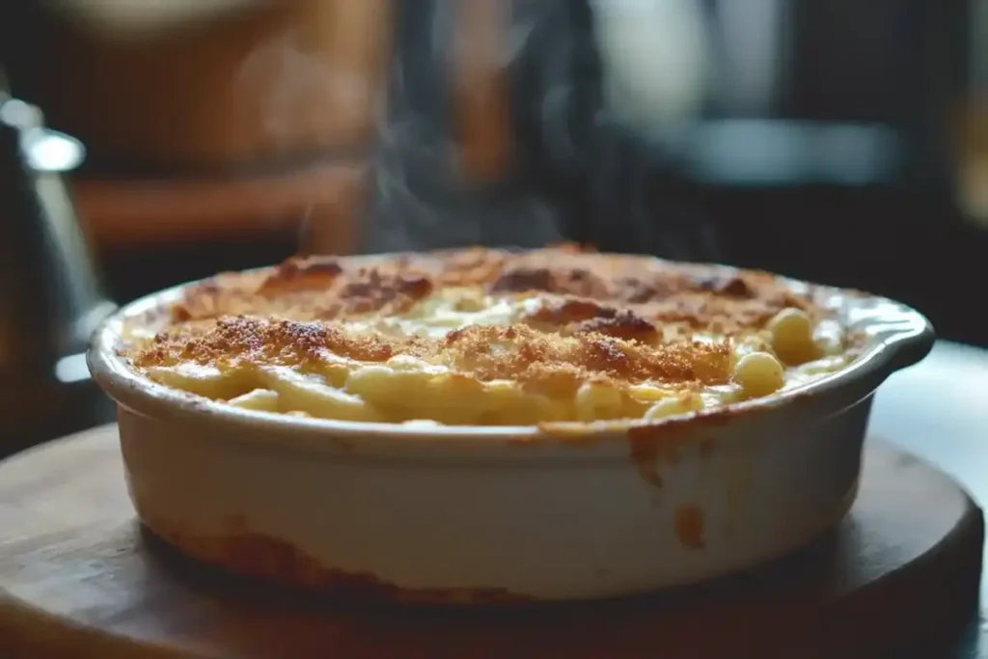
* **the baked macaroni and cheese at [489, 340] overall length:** 6.7 inches
